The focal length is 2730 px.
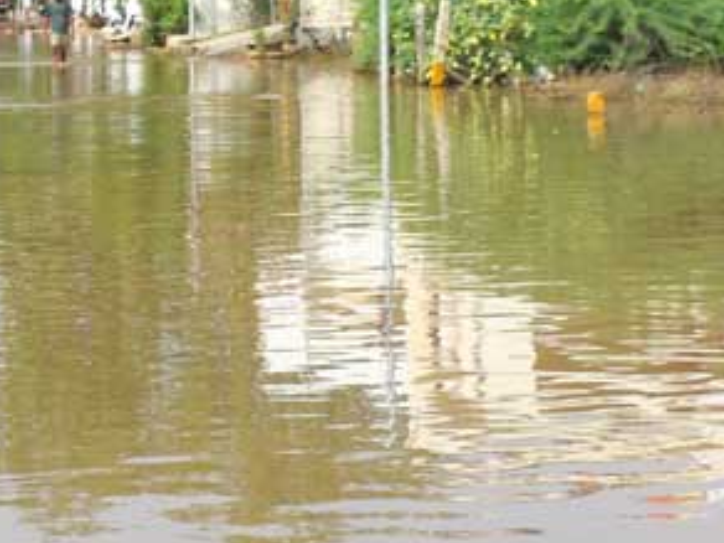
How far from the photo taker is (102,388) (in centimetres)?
1325

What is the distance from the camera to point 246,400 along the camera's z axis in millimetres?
12788

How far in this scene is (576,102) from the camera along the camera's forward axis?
3939 cm

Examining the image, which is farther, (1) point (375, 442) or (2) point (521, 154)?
(2) point (521, 154)

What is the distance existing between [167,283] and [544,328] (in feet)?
10.7

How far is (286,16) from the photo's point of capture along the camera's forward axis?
67.6m

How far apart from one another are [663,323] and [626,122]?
1974cm

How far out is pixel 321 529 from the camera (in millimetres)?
9859

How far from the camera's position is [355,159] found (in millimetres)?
28494

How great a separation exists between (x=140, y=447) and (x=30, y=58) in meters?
57.7

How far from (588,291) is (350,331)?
2218mm

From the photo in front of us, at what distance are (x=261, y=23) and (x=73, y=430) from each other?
58364 millimetres

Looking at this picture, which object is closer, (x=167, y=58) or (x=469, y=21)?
(x=469, y=21)

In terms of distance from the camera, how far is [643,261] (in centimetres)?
1847

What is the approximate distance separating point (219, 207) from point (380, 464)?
12.1 metres

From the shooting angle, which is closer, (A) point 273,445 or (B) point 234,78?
(A) point 273,445

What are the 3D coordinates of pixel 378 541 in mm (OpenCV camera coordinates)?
(56, 950, 9629)

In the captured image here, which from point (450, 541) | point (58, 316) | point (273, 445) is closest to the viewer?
point (450, 541)

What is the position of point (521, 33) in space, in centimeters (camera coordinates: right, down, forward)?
(252, -376, 4318)

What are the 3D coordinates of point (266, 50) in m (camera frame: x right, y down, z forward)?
(-2.18, -5.04, 62.19)

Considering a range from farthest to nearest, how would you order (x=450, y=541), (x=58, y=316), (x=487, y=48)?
(x=487, y=48), (x=58, y=316), (x=450, y=541)

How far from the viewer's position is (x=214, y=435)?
1187 centimetres

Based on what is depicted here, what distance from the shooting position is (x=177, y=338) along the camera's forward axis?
1495 centimetres
